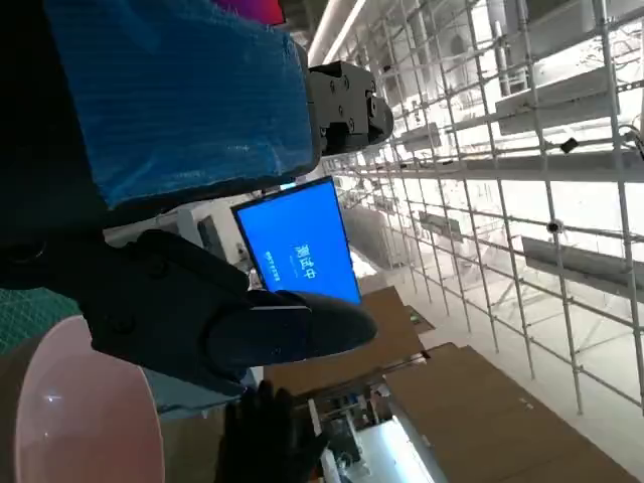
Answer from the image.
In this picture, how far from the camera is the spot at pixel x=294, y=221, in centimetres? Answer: Maybe 134.1 centimetres.
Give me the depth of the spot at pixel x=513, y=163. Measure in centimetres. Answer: Close to 340.1 centimetres.
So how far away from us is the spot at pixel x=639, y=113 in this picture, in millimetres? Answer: Roughly 2334 millimetres from the viewpoint.
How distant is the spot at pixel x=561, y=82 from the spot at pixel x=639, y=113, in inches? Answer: About 23.7 inches, straight-line.
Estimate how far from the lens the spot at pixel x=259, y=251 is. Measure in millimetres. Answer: It's 1332 millimetres away.
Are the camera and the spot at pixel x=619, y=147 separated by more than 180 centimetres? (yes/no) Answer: yes
